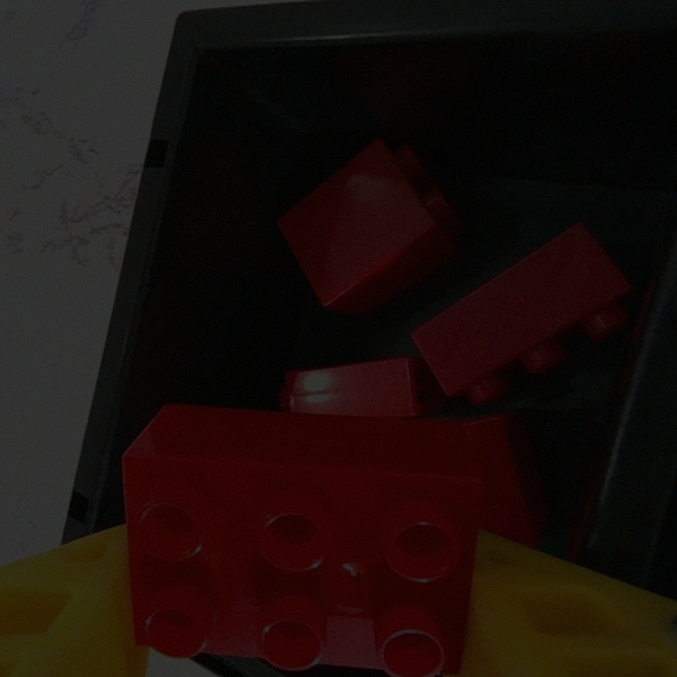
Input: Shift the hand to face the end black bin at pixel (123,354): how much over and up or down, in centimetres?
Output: 4.1 centimeters to the left, then 1.4 centimeters up.
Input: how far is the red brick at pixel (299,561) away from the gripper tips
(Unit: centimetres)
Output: 2.6 centimeters.
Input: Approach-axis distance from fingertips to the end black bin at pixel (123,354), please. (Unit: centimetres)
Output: 5.0 centimeters.
